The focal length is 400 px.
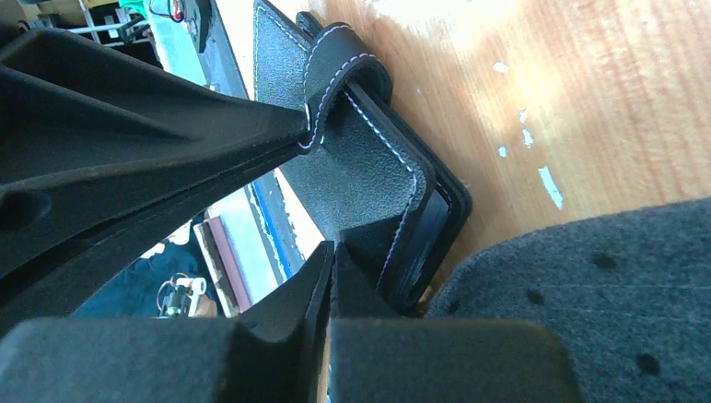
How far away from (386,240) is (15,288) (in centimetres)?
8.6

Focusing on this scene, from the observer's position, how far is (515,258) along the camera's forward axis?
0.293 ft

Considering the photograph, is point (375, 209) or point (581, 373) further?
point (375, 209)

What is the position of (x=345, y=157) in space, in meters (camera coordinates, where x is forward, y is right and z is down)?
(0.121, -0.003, -0.014)

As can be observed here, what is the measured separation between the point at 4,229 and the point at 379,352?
3.21 inches

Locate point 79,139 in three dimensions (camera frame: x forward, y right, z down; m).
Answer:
(0.102, -0.073, -0.016)

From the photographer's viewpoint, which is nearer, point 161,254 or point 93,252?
point 93,252

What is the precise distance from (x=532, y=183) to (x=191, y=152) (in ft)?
0.278

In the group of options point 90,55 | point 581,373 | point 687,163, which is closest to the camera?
point 687,163

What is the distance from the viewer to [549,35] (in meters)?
0.070

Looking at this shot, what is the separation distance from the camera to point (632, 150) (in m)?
0.064

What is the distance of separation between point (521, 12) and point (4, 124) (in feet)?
0.398

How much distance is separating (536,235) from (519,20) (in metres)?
0.043

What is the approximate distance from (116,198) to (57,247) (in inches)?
0.65

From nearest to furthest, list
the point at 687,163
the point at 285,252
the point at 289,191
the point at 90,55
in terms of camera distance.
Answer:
the point at 687,163 < the point at 90,55 < the point at 289,191 < the point at 285,252

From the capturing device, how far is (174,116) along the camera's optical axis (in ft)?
0.385

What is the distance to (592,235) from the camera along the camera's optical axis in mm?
71

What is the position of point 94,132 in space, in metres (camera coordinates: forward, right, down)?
(0.105, -0.070, -0.019)

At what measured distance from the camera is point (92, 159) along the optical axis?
0.098 meters

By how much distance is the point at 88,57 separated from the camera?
114mm

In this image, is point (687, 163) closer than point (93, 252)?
Yes

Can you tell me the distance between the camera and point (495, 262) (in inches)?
3.75

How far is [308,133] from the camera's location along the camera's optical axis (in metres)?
0.126
